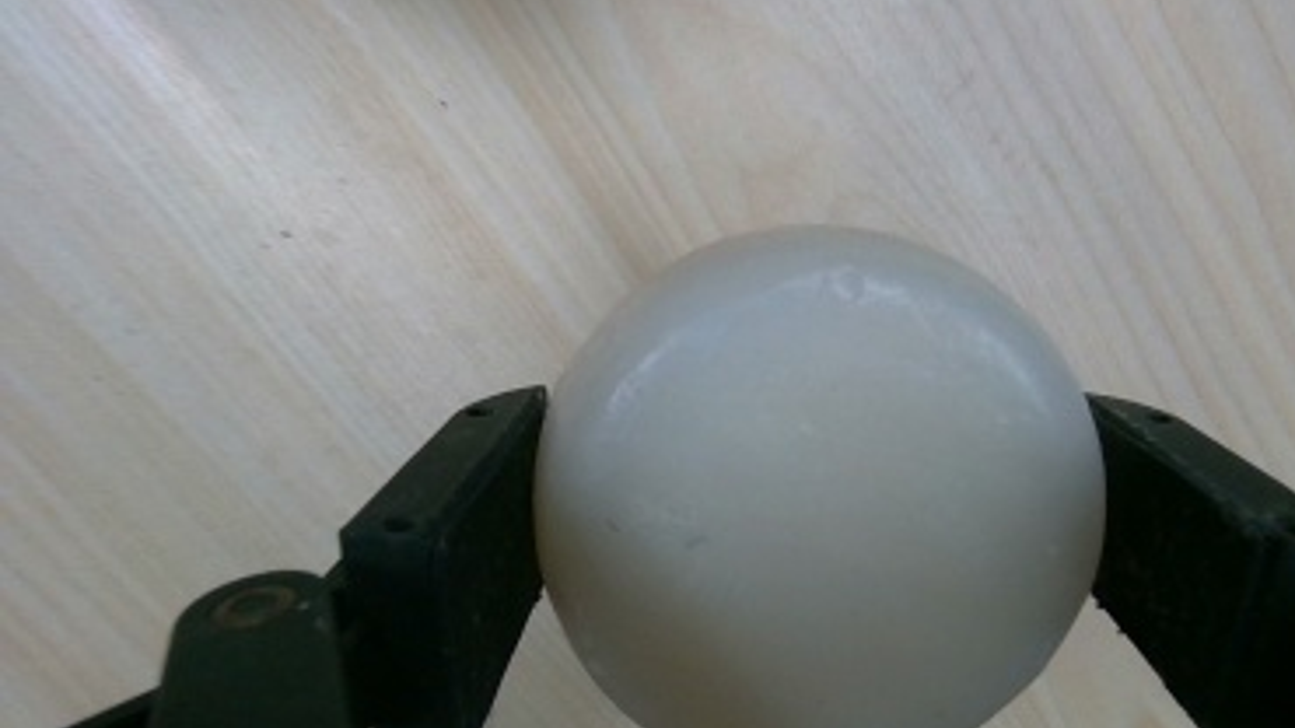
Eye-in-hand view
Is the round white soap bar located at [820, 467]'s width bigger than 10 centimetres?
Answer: No.
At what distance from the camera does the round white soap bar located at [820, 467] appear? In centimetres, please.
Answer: 7.8 centimetres.
